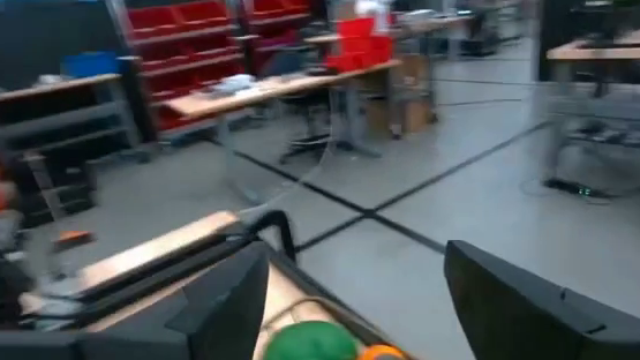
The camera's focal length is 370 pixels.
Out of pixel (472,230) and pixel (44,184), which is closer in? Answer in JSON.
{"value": "pixel (472,230)"}
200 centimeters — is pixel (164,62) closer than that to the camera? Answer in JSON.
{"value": false}
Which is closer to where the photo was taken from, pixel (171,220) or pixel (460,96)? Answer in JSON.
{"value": "pixel (171,220)"}
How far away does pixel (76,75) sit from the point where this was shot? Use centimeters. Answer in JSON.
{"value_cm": 358}
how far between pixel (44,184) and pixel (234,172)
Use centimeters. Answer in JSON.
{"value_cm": 163}
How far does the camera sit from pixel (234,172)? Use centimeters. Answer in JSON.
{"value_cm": 295}
